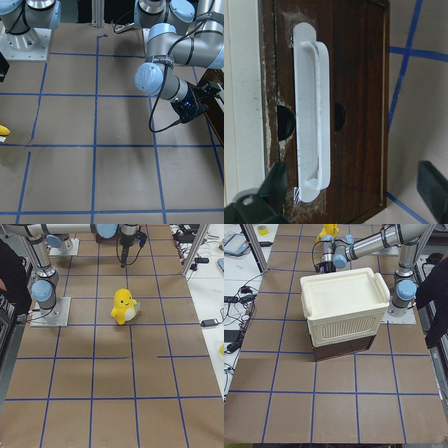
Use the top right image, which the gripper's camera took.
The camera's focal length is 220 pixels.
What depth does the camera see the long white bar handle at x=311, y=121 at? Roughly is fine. 25 centimeters.
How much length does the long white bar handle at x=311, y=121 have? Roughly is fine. 21 centimeters.
